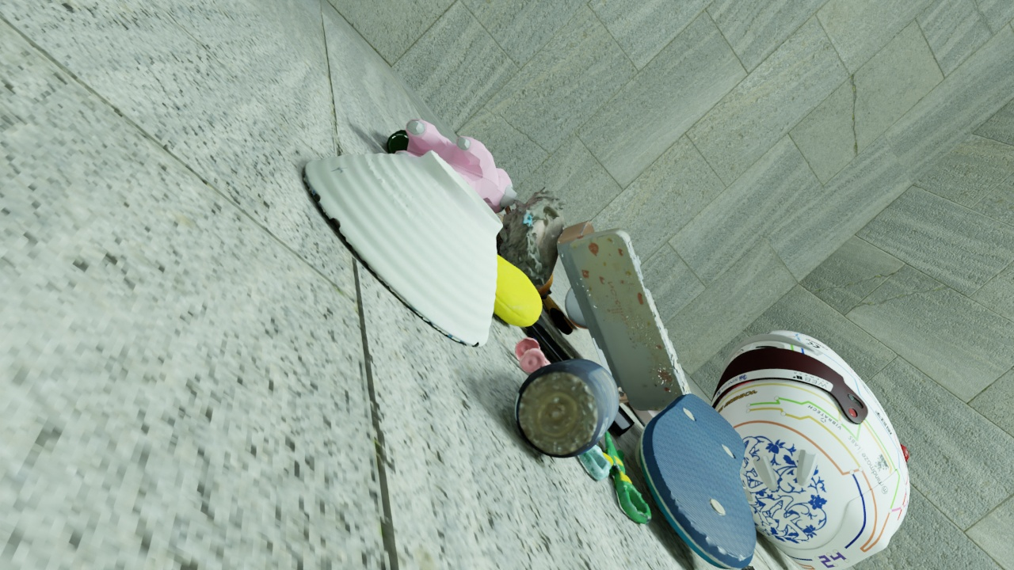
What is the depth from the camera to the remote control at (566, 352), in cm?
70.8
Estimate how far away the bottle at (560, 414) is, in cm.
48.9
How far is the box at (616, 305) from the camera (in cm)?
81.9
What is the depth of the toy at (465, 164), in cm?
83.5
